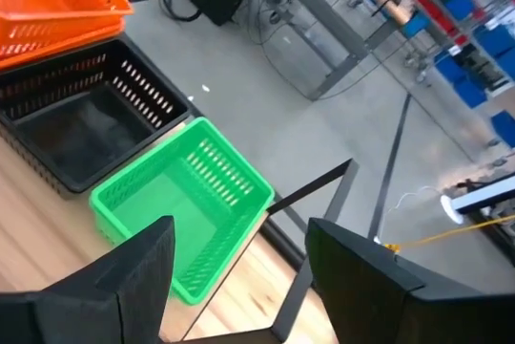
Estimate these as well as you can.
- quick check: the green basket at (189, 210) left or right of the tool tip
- Left.
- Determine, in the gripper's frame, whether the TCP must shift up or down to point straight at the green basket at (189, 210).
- Down.
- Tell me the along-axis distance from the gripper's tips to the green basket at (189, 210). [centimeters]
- About 21.0 centimeters.
